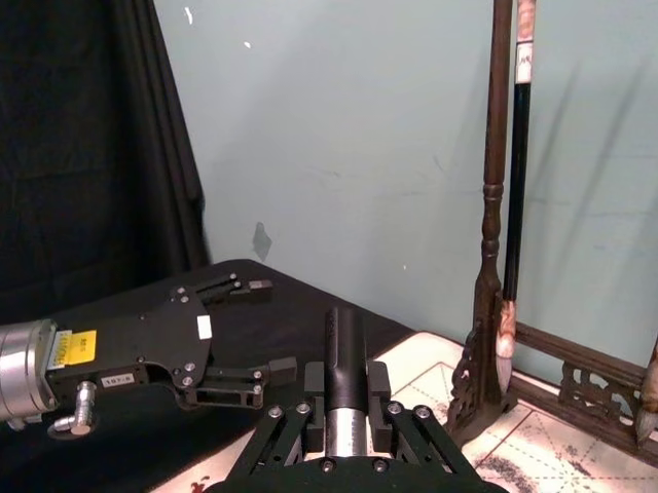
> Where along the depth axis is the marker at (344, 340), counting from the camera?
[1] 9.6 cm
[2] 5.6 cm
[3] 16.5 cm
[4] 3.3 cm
3
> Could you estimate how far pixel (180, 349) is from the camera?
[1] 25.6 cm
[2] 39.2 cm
1
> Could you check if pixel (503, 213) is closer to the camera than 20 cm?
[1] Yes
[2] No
2
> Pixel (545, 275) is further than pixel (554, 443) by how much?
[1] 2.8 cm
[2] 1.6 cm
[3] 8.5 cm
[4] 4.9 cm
4
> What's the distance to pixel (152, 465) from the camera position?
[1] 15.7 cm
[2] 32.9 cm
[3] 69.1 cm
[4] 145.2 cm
2
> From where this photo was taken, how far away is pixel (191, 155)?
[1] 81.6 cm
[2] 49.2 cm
1
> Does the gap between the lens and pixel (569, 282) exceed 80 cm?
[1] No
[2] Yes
1
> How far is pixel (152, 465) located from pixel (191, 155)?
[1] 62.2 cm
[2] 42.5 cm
1
